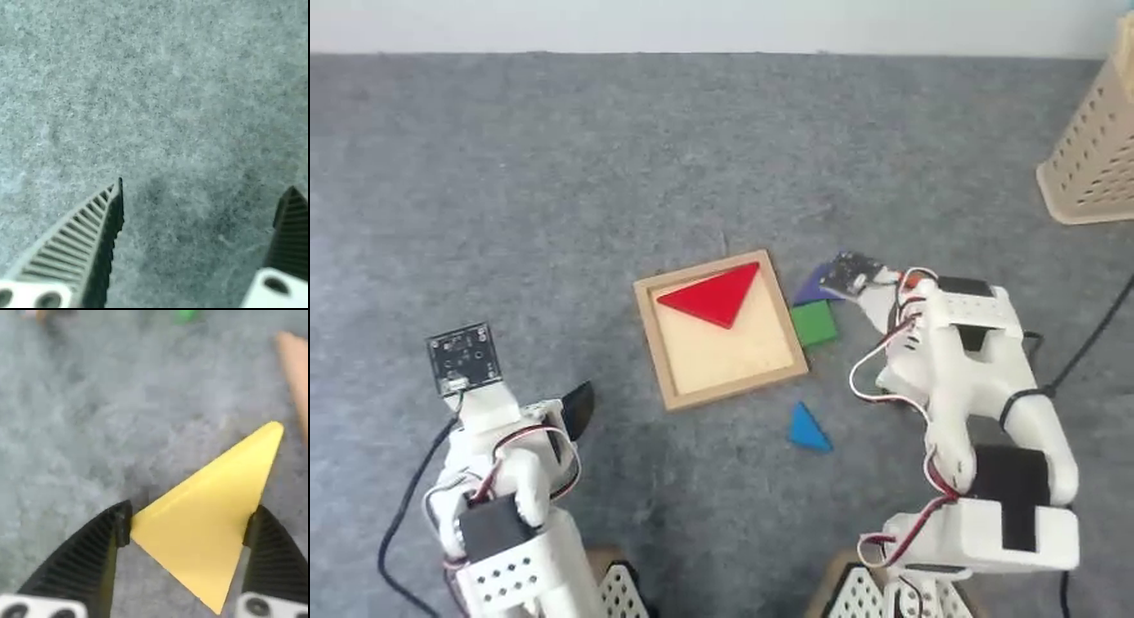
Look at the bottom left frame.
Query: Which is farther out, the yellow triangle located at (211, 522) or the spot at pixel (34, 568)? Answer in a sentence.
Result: I'd go with the spot at pixel (34, 568).
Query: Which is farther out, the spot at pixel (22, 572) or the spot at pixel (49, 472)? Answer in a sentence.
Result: I'd go with the spot at pixel (22, 572).
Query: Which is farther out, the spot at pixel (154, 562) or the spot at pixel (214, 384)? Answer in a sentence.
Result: I'd go with the spot at pixel (154, 562).
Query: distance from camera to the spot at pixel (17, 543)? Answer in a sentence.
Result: That's 135mm.
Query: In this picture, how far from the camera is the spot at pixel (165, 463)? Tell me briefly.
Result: Roughly 116mm from the viewpoint.
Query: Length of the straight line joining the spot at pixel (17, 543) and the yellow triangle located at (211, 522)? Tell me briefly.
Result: Around 88mm, point to point.
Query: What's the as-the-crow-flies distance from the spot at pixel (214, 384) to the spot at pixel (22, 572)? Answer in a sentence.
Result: That's roughly 124mm.
